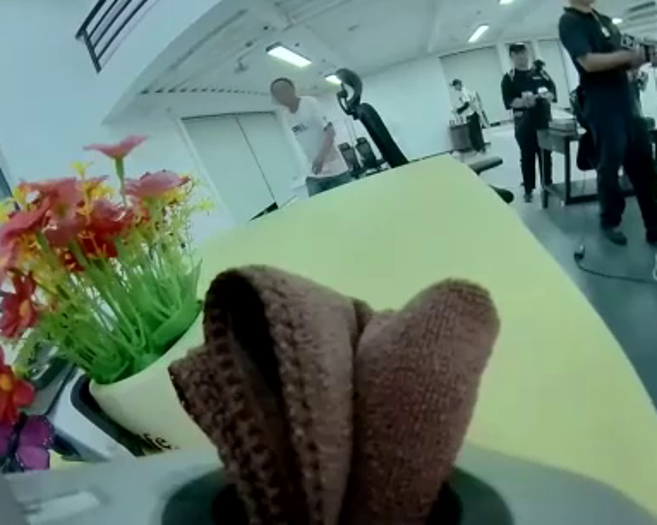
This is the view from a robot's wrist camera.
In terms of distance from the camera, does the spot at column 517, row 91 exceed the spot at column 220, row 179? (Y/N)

N

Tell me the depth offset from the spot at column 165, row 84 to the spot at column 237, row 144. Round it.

179 cm

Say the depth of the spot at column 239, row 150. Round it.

463 cm

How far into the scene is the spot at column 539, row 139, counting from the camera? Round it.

172 cm

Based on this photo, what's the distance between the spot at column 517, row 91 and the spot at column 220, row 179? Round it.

414 cm

